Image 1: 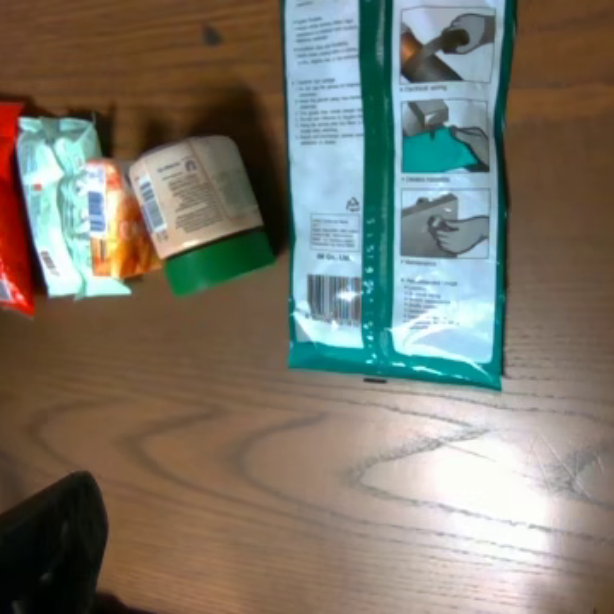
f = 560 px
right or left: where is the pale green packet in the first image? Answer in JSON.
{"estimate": "left"}
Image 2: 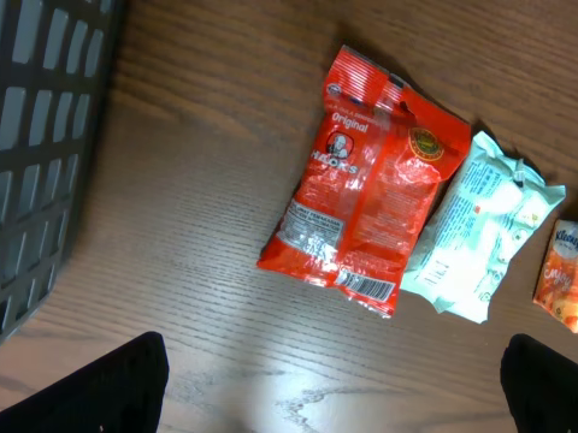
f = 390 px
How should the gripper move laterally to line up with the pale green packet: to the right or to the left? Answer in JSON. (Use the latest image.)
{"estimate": "right"}
